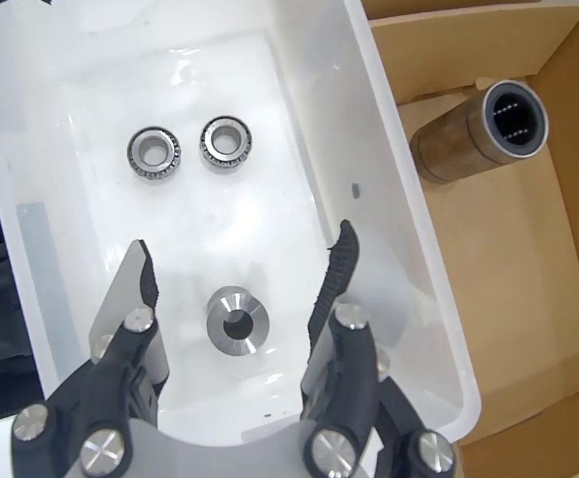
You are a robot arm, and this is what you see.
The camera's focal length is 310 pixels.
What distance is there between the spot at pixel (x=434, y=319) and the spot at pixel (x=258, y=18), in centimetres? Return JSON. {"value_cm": 24.4}
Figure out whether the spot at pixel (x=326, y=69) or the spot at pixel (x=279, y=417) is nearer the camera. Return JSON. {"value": "spot at pixel (x=326, y=69)"}
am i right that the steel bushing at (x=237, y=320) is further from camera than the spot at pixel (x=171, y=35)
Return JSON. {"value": false}
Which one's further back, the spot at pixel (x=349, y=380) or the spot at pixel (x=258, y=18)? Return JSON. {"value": "spot at pixel (x=258, y=18)"}
